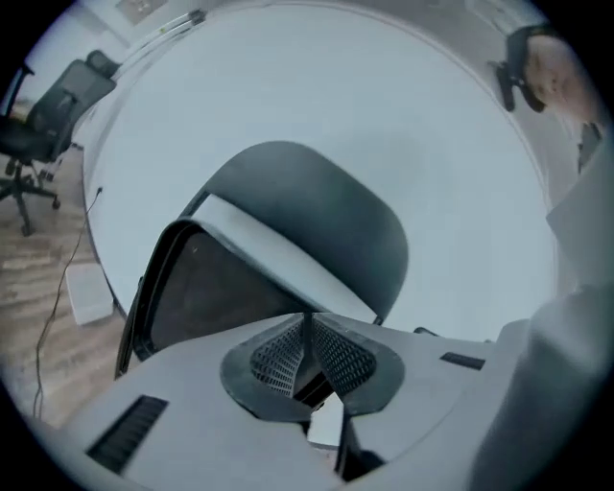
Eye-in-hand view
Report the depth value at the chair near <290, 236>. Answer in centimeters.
25.4
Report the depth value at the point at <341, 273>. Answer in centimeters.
26.3
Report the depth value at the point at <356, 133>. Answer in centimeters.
30.4
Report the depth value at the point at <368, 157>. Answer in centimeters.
30.7
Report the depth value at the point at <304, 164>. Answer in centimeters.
25.8
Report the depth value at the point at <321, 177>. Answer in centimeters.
26.0
